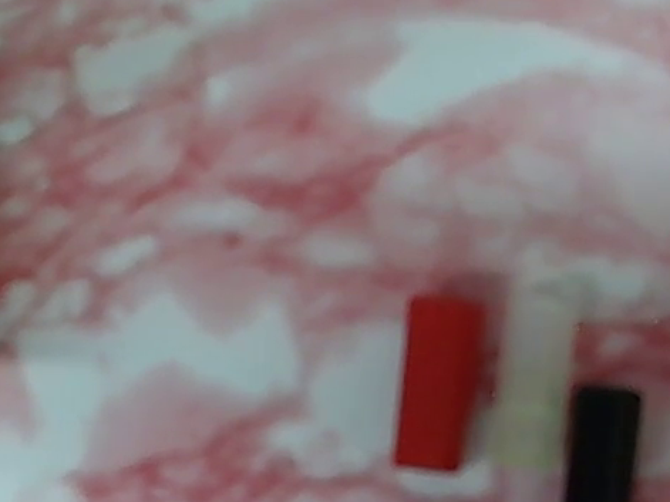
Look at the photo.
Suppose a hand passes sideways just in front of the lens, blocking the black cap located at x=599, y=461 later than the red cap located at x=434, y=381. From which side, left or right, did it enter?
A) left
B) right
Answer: A
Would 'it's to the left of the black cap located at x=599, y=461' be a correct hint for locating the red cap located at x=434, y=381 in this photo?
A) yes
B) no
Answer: A
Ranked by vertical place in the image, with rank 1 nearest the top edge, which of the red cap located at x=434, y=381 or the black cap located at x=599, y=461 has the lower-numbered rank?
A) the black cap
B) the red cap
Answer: B
